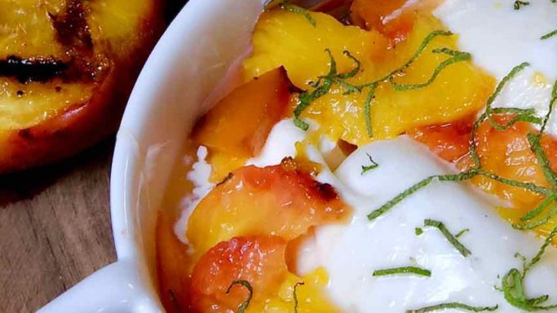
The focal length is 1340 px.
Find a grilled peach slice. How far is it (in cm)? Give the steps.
Location: (369, 74)
Edge pixels: (254, 50), (488, 96)
Span in pixels = sqrt((488 - 254)^2 + (96 - 50)^2) = 238 px
Real span: about 5.4 cm
Distance from the camera = focal length * real span / span in pixels = 1340 * 5.4 / 238 = 30.4 cm
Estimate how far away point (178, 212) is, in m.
0.31
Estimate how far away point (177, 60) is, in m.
0.30
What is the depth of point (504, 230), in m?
0.28
